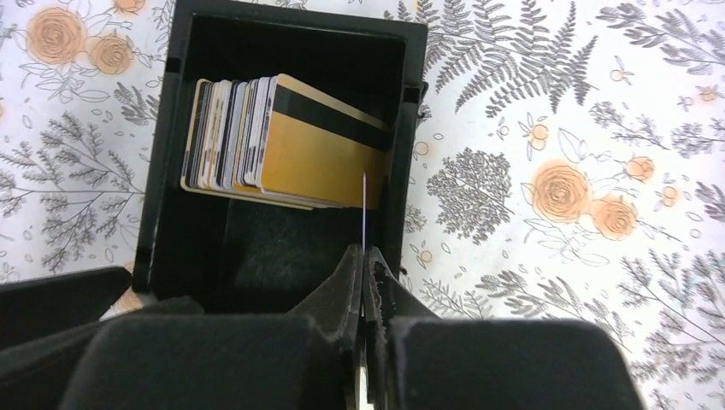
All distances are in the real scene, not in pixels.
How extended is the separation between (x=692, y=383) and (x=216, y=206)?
33.3cm

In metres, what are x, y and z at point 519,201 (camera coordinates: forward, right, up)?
(0.249, 0.103, 0.005)

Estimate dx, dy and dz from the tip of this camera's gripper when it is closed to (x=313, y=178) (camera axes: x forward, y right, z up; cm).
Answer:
(4.2, -2.6, 3.4)

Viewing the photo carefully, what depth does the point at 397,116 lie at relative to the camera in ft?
0.564

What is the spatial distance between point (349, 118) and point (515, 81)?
0.126 metres

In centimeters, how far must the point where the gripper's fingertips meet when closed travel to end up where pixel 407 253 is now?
10.2

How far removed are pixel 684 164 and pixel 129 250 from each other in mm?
381

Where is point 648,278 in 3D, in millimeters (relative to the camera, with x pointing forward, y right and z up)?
(248, 191, -47)

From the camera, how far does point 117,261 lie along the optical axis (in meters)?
0.245

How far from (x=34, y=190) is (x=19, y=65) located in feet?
0.283

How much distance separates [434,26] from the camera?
252 mm

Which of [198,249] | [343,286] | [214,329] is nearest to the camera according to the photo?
[214,329]

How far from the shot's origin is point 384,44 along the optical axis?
0.586ft

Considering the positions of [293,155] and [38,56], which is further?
[38,56]

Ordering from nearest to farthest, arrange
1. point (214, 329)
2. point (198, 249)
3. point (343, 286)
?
point (214, 329), point (343, 286), point (198, 249)

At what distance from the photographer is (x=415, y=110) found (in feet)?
0.565

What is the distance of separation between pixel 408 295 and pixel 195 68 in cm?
15.6

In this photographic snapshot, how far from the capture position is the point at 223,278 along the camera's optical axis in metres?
0.242

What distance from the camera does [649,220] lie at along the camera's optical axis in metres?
0.249

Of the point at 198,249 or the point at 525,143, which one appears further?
the point at 525,143

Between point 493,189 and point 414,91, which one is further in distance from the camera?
point 493,189

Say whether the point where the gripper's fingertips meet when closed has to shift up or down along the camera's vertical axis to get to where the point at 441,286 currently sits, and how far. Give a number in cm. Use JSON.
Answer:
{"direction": "down", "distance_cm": 3.3}

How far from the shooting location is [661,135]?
251 millimetres

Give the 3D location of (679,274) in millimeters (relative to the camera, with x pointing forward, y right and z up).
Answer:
(248, 213, -44)

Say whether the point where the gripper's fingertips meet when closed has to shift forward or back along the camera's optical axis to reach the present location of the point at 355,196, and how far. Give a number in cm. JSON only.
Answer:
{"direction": "forward", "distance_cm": 6.7}

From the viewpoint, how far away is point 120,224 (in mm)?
246

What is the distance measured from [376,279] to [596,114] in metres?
0.229
